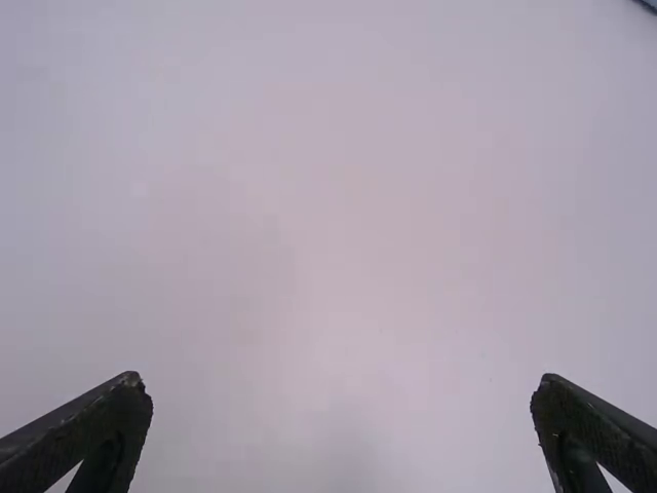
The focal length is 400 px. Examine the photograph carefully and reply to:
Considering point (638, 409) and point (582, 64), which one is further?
point (582, 64)

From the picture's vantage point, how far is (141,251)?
180 millimetres

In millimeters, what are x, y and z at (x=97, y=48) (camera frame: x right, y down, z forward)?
(-136, -114, 225)

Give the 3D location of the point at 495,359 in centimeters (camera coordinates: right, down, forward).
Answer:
(7.6, 5.3, 19.3)

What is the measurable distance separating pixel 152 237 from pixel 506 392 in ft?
0.590

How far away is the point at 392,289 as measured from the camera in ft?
0.650

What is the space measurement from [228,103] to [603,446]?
224mm

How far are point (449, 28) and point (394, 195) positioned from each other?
0.169 metres

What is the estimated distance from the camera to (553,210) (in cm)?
24.4

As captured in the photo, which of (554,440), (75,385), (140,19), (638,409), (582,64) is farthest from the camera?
(582,64)

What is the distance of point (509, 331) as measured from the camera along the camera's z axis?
0.662ft

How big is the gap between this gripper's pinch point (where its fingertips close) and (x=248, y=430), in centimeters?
8.1

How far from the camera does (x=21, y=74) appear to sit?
207mm

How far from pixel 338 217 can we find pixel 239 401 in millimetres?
100

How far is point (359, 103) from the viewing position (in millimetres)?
248

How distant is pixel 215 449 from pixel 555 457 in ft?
0.394

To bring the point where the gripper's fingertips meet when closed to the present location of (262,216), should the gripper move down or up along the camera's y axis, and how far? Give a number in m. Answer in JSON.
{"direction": "up", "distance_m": 0.051}

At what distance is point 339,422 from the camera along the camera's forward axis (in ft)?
0.545

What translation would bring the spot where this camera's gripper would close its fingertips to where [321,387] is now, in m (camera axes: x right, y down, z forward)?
(-0.007, 0.024, 0.076)

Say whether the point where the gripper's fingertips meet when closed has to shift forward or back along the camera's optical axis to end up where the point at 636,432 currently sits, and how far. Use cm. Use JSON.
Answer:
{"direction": "back", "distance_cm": 3.0}

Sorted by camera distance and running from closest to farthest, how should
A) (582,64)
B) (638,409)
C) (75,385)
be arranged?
(75,385), (638,409), (582,64)

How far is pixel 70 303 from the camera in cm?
16.4

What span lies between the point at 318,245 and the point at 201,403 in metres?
0.087

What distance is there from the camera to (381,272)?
0.200 metres

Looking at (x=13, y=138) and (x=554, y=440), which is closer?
(x=554, y=440)

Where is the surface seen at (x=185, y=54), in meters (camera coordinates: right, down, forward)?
(-0.090, -0.116, 0.236)
